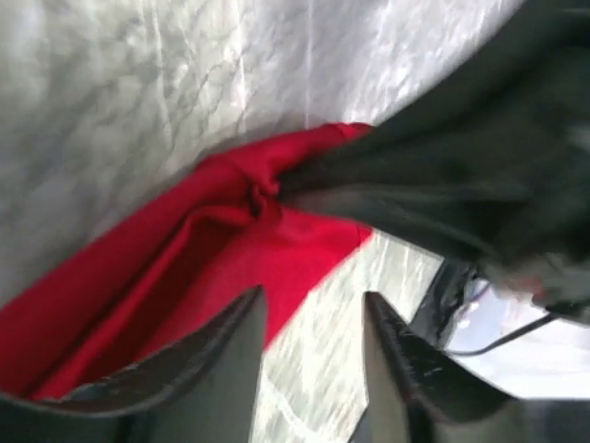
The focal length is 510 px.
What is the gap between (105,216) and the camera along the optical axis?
14.0cm

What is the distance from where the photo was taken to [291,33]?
0.189m

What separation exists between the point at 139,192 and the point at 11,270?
0.039m

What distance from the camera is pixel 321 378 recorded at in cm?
28.4

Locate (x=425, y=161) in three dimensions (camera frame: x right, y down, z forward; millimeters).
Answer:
(36, -17, 140)

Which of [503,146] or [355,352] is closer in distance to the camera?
[503,146]

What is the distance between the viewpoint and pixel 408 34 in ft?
0.891

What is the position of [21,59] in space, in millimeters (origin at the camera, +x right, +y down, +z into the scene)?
(-58, -35, 113)

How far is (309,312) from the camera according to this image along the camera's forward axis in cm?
25.2

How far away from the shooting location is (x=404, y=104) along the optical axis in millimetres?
151

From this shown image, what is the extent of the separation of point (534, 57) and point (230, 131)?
9.8cm

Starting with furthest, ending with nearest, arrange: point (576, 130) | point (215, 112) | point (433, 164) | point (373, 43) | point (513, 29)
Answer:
point (373, 43) > point (215, 112) > point (433, 164) > point (513, 29) > point (576, 130)

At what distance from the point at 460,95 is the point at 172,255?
0.093 meters

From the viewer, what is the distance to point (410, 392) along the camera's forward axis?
0.243 ft

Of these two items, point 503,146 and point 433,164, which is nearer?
point 503,146

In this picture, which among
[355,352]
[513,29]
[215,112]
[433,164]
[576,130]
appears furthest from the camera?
[355,352]

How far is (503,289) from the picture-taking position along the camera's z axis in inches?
6.44

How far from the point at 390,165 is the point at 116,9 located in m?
0.083

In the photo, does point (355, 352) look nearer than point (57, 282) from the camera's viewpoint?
No

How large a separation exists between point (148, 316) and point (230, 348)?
0.055 meters

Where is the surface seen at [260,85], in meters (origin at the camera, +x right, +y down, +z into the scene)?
(-0.012, -0.047, 0.181)

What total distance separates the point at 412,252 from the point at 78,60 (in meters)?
0.284

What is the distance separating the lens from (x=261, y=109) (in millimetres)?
184
